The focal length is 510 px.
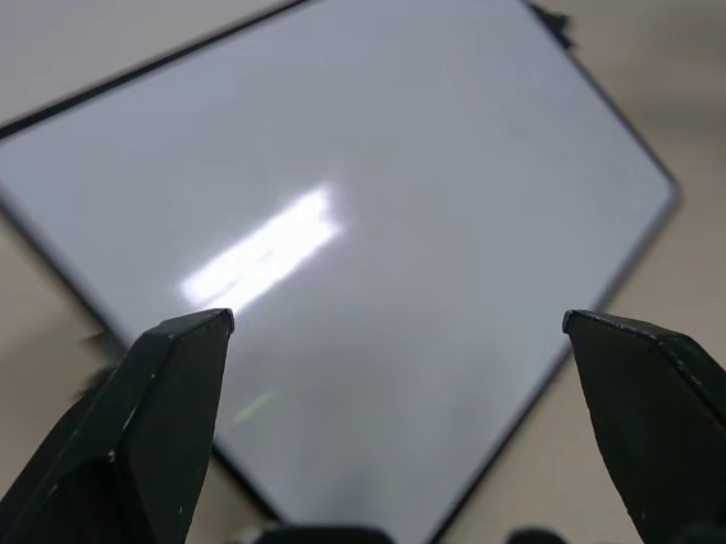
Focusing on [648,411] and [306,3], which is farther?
[306,3]

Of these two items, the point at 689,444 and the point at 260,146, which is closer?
the point at 689,444

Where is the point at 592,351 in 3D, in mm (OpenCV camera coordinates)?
(43, 15, 94)

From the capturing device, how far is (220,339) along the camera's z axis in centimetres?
9.9

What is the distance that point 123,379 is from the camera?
0.07 meters

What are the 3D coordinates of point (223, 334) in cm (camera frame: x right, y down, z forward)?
(-2.8, 1.3, 10.0)

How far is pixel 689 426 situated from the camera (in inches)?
2.66

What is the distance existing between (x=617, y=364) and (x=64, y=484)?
0.272 feet

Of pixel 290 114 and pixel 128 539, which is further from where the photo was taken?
pixel 290 114

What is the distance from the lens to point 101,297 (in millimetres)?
146

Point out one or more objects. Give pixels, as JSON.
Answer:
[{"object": "board", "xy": [373, 179]}]

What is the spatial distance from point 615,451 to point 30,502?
0.280ft

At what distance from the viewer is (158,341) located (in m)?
0.07

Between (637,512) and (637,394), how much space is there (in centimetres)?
1.8

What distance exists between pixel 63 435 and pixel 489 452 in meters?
0.16

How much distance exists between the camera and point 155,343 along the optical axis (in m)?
0.07

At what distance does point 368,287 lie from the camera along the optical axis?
0.19m

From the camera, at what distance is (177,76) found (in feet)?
0.58
